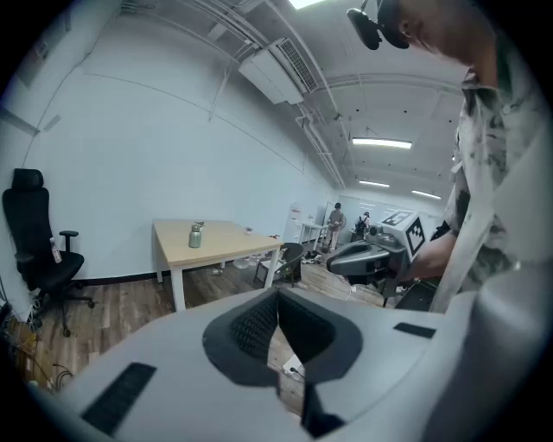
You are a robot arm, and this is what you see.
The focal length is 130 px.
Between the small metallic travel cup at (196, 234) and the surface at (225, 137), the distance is 174 cm.
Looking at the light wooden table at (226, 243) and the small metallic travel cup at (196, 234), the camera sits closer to the small metallic travel cup.
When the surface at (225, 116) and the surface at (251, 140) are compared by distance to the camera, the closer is the surface at (225, 116).
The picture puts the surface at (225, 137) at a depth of 178 cm.
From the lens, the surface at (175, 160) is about 133 cm away.
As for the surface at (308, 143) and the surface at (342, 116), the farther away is the surface at (308, 143).
